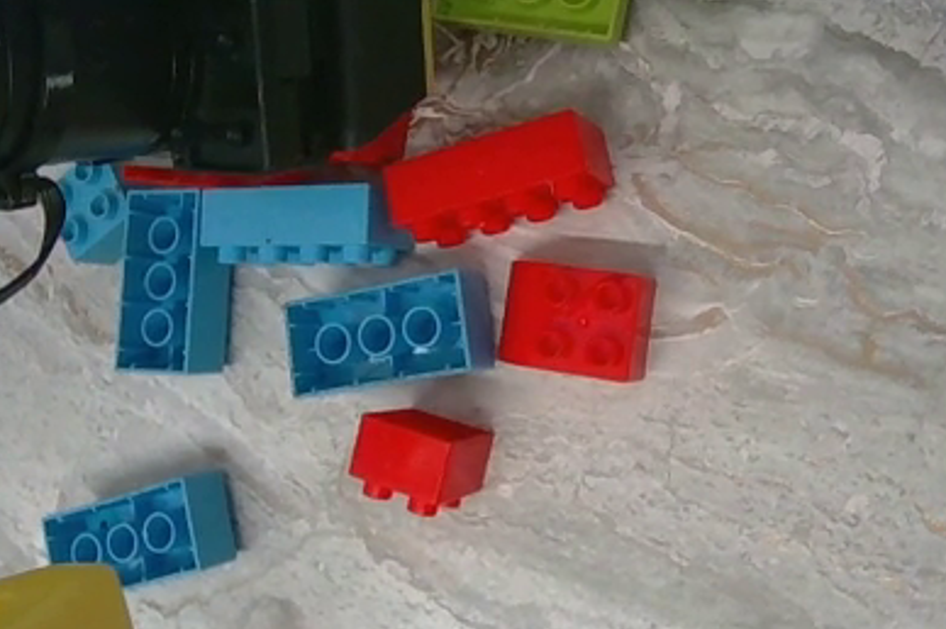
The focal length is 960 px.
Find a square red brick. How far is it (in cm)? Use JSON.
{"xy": [579, 315], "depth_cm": 28.3}
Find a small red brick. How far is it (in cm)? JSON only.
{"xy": [420, 457], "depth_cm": 28.0}
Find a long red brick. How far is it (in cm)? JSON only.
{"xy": [501, 179], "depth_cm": 28.2}
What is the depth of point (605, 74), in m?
0.308
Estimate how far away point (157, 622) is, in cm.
34.1
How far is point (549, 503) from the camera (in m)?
0.298
